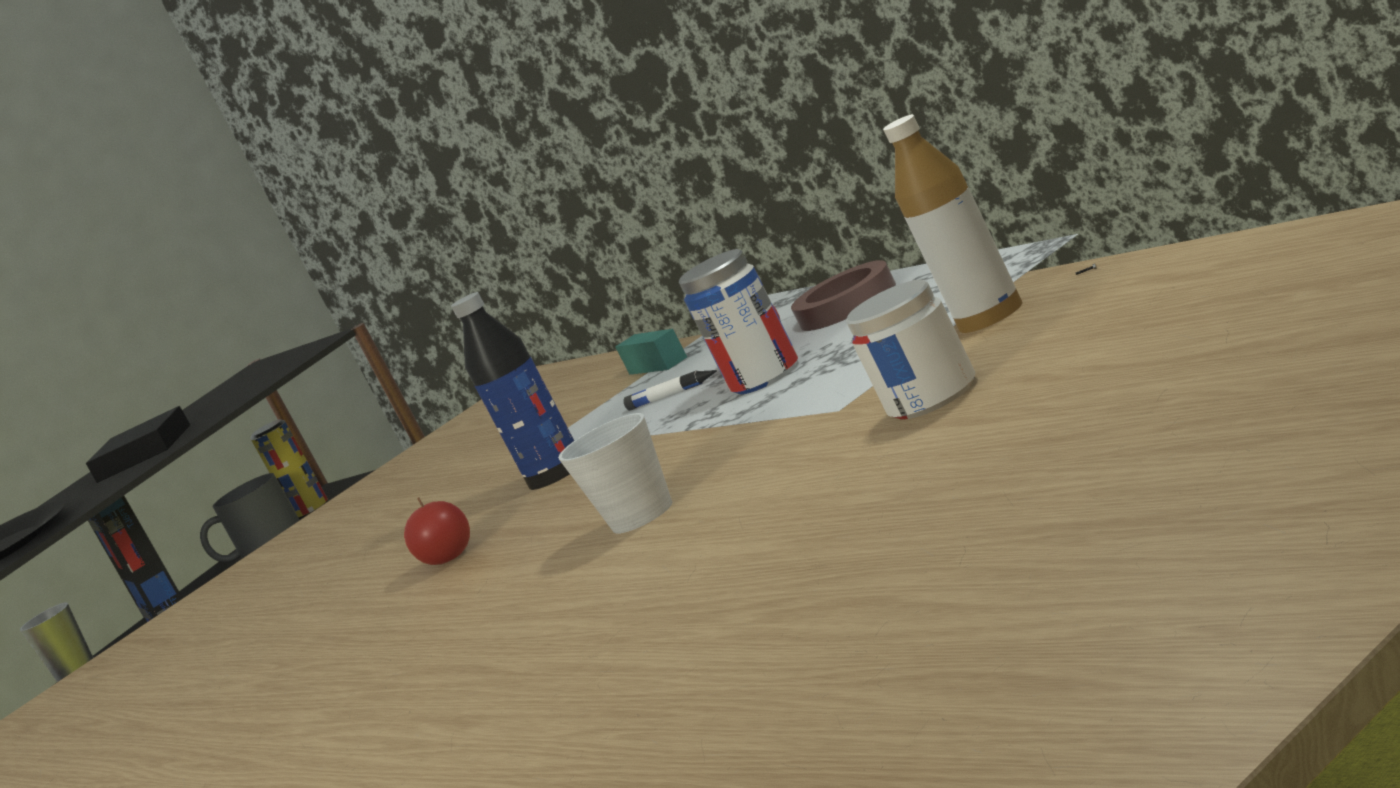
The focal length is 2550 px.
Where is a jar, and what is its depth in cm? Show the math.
Position in the image: (910, 350)
Edges: (882, 292), (938, 408)
Apparent span = √((938 - 882)² + (408 - 292)²) = 129 px
Real span ≈ 10.9 cm
Depth = focal length · real span / apparent span = 2550 · 10.9 / 129 = 215.5 cm
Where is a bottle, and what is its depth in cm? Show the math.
Position in the image: (513, 394)
Edges: (463, 297), (559, 479)
Apparent span = √((559 - 463)² + (479 - 297)²) = 206 px
Real span ≈ 20.5 cm
Depth = focal length · real span / apparent span = 2550 · 20.5 / 206 = 253.8 cm
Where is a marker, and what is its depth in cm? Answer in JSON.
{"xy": [666, 389], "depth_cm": 265.1}
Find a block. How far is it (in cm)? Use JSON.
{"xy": [651, 351], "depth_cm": 278.6}
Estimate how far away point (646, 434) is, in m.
2.247
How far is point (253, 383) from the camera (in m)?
3.448
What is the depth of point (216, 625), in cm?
266.7
